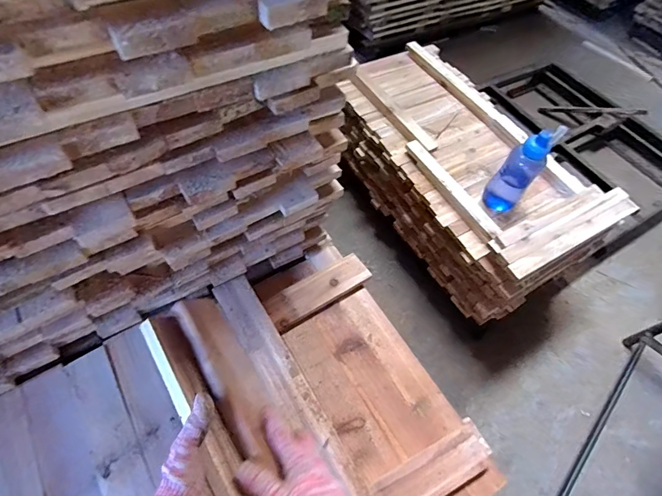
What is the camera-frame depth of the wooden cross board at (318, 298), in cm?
71.6
